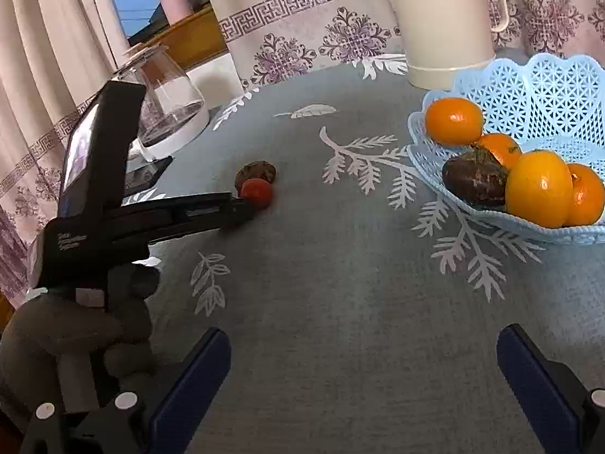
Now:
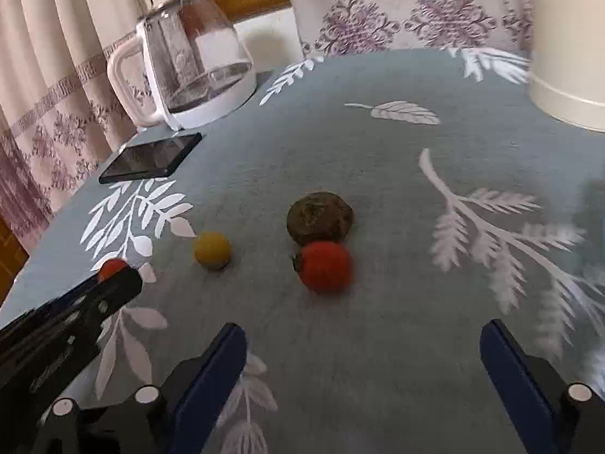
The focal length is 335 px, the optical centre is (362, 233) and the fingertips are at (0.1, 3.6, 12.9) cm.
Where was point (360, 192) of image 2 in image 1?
[281, 160]
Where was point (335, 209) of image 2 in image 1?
[263, 166]
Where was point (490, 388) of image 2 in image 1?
[356, 230]
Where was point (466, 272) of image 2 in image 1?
[344, 181]
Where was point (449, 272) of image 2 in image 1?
[333, 183]
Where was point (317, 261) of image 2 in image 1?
[251, 189]
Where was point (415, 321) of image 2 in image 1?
[312, 210]
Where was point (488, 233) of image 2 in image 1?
[359, 159]
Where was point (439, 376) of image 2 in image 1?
[326, 230]
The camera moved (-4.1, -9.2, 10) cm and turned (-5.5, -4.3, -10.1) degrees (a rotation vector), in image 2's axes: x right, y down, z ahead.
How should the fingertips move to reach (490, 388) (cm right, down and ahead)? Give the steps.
Match in image 1: (356, 230)
Lens distortion: too large to triangulate
Depth ≈ 12.9 cm
Right of the camera ≈ 5.6 cm
Down from the camera ≈ 6.9 cm
From the fingertips = (right, down, depth) − fingertips = (5.6, 6.9, 12.9) − (0.1, 3.6, 12.9) = (5.5, 3.3, 0.0) cm
Is that point where the fingertips would close? no
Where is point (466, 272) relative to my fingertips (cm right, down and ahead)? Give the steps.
Match in image 1: (344, 181)
Lens distortion: small
Without the rotation = (344, 181) rotated by (5.5, 4.3, 10.1) degrees = (381, 147)
Parallax in y = 147 − 272 = -125 px
Pixels from centre = 147 − 233 = -86 px
Depth = (focal length × move down − pixels from centre × move ahead) ÷ parallax = (335 × (-9.2) − (-86) × 10) ÷ (-125) = (-3082 − (-860)) ÷ (-125) = -2222 ÷ (-125) = 17.8 cm
Right of the camera ≈ 5.8 cm
Down from the camera ≈ 2.2 cm
From the fingertips = (right, down, depth) − fingertips = (5.8, 2.2, 17.8) − (0.1, 3.6, 12.9) = (5.7, -1.4, 4.9) cm
Is that point where the fingertips would close? no
